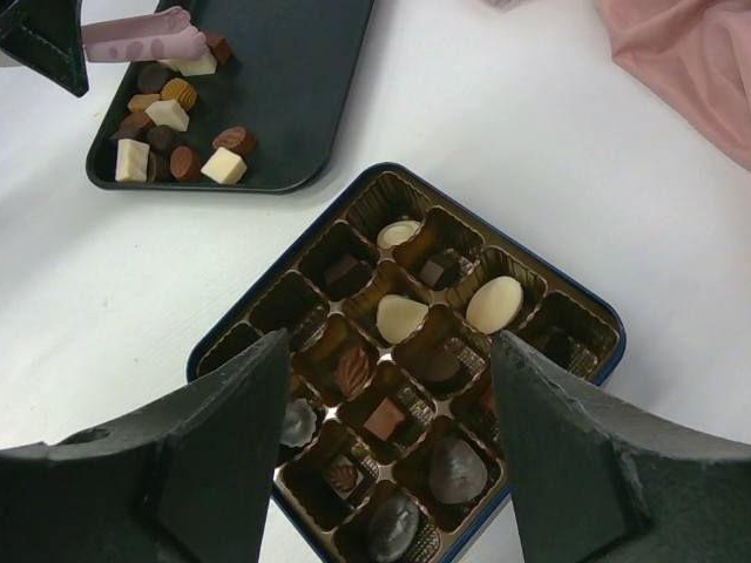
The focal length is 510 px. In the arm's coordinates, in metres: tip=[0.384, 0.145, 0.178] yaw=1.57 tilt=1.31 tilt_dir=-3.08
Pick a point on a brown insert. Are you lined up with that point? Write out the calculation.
Brown insert: at (412, 469)
Where the gripper would land if it went straight down: (449, 411)
Offset right in the image ≈ -0.021 m
Offset up in the image ≈ -0.028 m
Image right, in the arm's axes = (cos(yaw), sin(yaw)) = (cos(1.57), sin(1.57)) = (0.001, 1.000)
Image up, in the arm's axes = (-sin(yaw), cos(yaw)) = (-1.000, 0.001)
Move = offset right × image right + offset up × image up = -0.021 × (0.001, 1.000) + (-0.028) × (-1.000, 0.001) = (0.028, -0.021) m
Target = tip + move = (0.384, 0.145) + (0.028, -0.021) = (0.412, 0.124) m
Distance to move = √(0.028² + (-0.021)²) = 0.035 m
Lined up (within 0.02 m)? 0.035 ≥ 0.02, so no
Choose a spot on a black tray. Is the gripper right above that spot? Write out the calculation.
Black tray: at (277, 90)
Where the gripper would land if it went straight down: (449, 411)
Offset right in the image ≈ -0.146 m
Offset up in the image ≈ 0.293 m
Image right, in the arm's axes = (cos(yaw), sin(yaw)) = (cos(1.57), sin(1.57)) = (0.001, 1.000)
Image up, in the arm's axes = (-sin(yaw), cos(yaw)) = (-1.000, 0.001)
Move = offset right × image right + offset up × image up = -0.146 × (0.001, 1.000) + 0.293 × (-1.000, 0.001) = (-0.293, -0.146) m
Target = tip + move = (0.384, 0.145) + (-0.293, -0.146) = (0.091, -0.001) m
Distance to move = √((-0.293)² + (-0.146)²) = 0.327 m
Lined up (within 0.02 m)? 0.327 ≥ 0.02, so no
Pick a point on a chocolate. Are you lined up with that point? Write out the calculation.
Chocolate: at (350, 272)
Where the gripper would land if it went straight down: (449, 411)
Offset right in the image ≈ -0.062 m
Offset up in the image ≈ 0.092 m
Image right, in the arm's axes = (cos(yaw), sin(yaw)) = (cos(1.57), sin(1.57)) = (0.001, 1.000)
Image up, in the arm's axes = (-sin(yaw), cos(yaw)) = (-1.000, 0.001)
Move = offset right × image right + offset up × image up = -0.062 × (0.001, 1.000) + 0.092 × (-1.000, 0.001) = (-0.092, -0.062) m
Target = tip + move = (0.384, 0.145) + (-0.092, -0.062) = (0.292, 0.083) m
Distance to move = √((-0.092)² + (-0.062)²) = 0.111 m
Lined up (within 0.02 m)? 0.111 ≥ 0.02, so no
